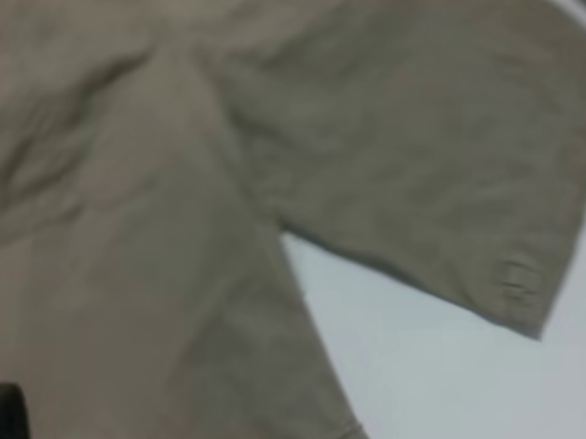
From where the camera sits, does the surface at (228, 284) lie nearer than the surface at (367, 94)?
Yes.
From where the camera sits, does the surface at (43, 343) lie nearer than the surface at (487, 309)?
Yes.
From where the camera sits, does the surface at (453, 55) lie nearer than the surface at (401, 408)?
No.
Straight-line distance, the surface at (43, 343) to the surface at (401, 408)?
About 7.1 inches apart.
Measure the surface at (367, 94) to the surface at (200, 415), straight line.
I'd say 8.2 inches.
